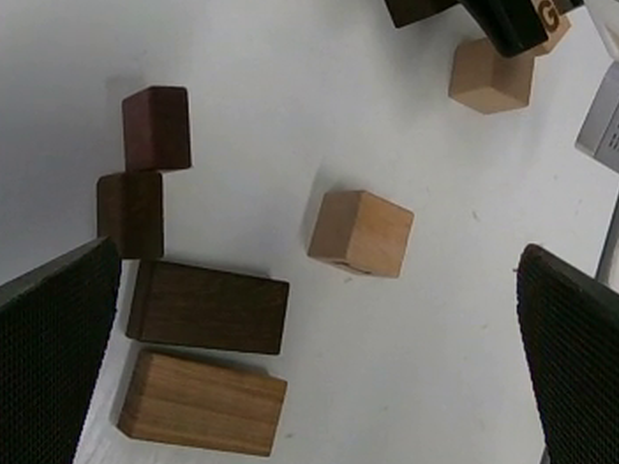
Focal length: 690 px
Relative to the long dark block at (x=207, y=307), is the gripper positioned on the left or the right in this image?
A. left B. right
B
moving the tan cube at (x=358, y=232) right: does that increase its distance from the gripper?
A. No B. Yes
B
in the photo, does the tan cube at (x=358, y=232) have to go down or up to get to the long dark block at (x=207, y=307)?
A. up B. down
B
